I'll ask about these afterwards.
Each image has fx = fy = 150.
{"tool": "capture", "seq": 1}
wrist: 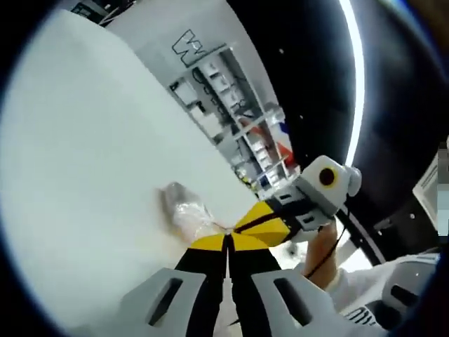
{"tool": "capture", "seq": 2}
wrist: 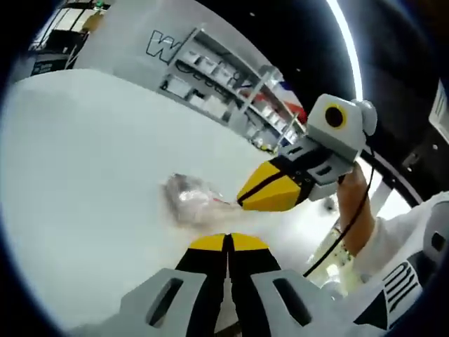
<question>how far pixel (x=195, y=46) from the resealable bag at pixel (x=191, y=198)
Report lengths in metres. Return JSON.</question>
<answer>{"answer_m": 2.979}</answer>
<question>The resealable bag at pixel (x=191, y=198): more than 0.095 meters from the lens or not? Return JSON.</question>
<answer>{"answer": true}</answer>
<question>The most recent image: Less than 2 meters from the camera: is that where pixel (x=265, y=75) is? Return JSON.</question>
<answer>{"answer": false}</answer>
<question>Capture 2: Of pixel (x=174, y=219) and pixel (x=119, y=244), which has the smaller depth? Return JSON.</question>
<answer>{"answer": "pixel (x=119, y=244)"}</answer>
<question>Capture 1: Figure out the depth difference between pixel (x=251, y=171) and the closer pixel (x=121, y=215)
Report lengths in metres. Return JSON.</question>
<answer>{"answer_m": 4.106}</answer>
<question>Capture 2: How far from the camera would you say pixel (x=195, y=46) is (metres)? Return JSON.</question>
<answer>{"answer_m": 2.014}</answer>
